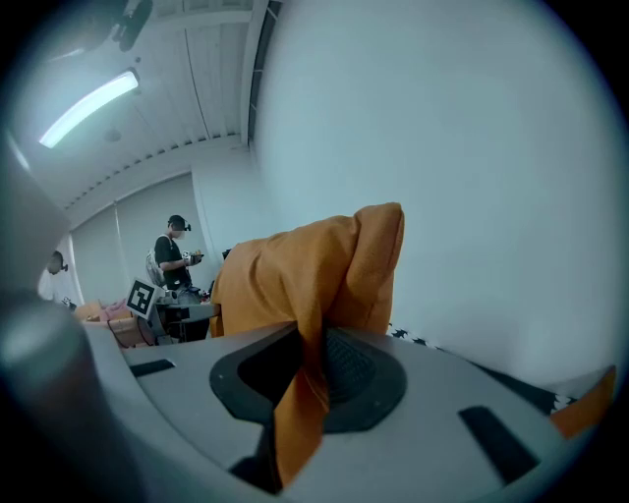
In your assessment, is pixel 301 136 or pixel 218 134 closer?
pixel 301 136

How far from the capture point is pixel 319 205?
29.92 inches

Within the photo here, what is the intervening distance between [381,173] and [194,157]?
281.7 cm

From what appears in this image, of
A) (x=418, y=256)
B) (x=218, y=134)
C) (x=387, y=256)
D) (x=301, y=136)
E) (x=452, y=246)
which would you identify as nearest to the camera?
(x=387, y=256)

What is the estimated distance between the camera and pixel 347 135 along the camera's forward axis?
17.13 inches

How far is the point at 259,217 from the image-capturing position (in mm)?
2243

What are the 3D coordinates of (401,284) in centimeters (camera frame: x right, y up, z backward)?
(27.0, -10.8, -41.6)

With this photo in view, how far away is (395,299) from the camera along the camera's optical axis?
44.8cm

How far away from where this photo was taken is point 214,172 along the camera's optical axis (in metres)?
1.939

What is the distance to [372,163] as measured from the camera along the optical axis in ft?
1.283

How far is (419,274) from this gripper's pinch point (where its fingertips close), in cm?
38.4

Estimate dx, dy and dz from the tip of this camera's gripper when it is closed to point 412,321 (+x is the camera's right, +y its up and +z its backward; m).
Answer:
(0.318, -0.177, -0.289)

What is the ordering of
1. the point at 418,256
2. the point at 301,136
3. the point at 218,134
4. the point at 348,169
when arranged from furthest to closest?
the point at 218,134, the point at 301,136, the point at 348,169, the point at 418,256

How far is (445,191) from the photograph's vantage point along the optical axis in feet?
0.793

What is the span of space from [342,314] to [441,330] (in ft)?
1.413

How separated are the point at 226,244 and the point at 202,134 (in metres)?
1.762

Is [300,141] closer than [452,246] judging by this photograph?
No

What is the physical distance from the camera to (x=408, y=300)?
15.83 inches

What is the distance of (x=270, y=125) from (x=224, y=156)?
1.411 metres

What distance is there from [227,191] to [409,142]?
8.075 ft

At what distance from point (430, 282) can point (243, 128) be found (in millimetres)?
2568

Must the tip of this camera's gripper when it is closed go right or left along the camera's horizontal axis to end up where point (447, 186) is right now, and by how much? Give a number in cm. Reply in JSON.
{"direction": "right", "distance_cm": 28.5}

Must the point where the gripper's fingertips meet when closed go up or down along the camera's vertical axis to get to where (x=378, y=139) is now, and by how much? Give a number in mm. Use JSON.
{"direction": "up", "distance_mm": 360}

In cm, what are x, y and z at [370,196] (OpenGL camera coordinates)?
(17.9, 16.8, -44.6)

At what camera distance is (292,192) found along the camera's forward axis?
1.070 metres

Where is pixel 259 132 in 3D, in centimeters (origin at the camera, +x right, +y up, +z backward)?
(-67.2, 145.8, -150.4)

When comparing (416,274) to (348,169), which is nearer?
(416,274)
